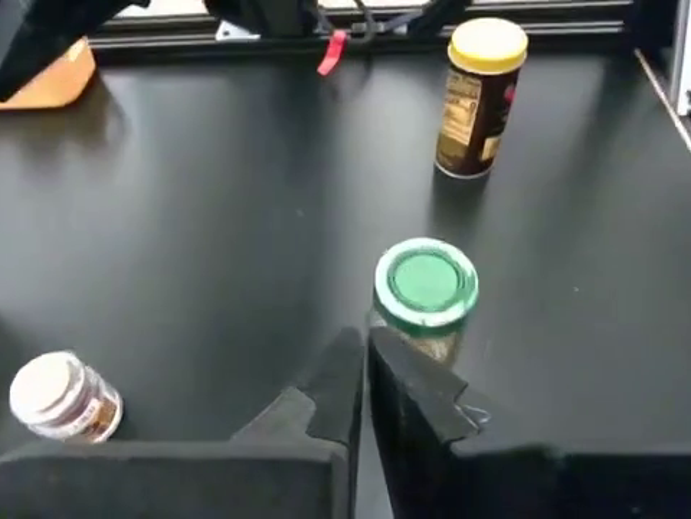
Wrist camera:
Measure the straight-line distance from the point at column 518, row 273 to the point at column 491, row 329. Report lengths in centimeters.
5.1cm.

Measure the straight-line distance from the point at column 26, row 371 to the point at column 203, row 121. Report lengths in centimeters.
28.9cm.

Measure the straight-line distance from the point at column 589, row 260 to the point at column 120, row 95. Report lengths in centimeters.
47.1cm.

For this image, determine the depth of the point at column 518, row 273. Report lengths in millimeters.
330mm.

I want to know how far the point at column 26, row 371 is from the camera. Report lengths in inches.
9.3in.

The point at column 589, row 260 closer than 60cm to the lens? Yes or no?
Yes.

